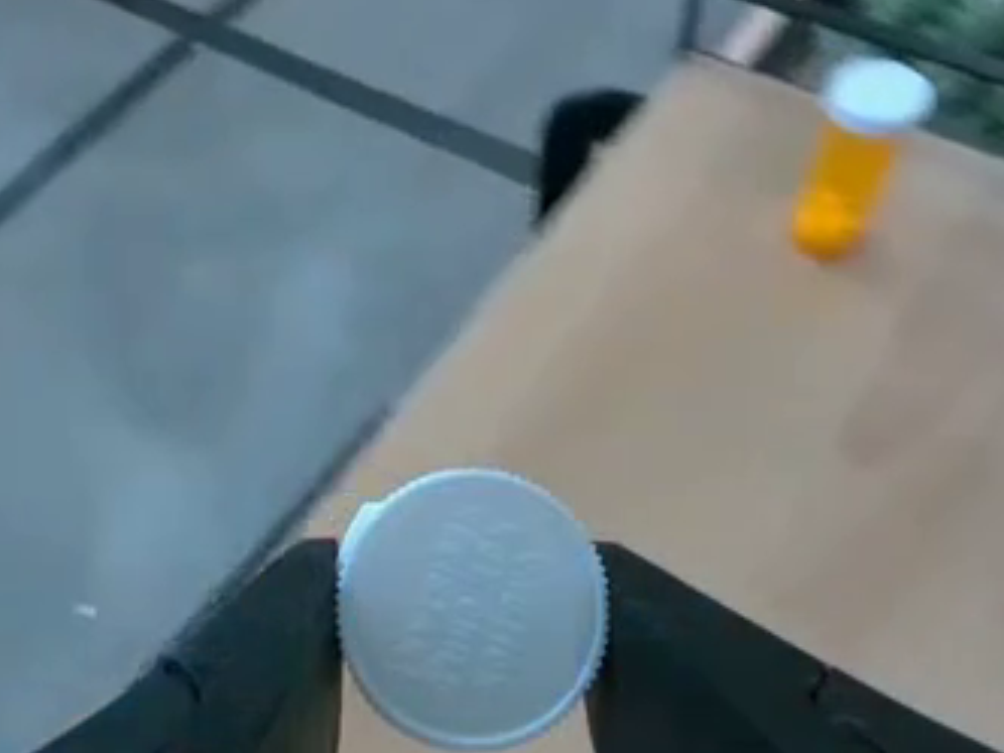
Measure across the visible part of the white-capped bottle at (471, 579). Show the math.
Actual size ≈ 2.7 cm
Edges: (471, 470), (471, 751)
Size in pixels = 751 - 470 = 281 px
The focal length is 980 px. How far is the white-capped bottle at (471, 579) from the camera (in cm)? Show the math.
Distance = focal length × actual size / size in pixels = 980 × 2.7 / 281 = 9.4 cm
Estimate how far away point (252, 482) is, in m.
1.426
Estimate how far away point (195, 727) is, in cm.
6.4
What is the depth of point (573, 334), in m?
0.318
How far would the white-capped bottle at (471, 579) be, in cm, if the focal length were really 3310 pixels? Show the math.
Distance = focal length × actual size / size in pixels = 3310 × 2.7 / 281 = 31.8 cm
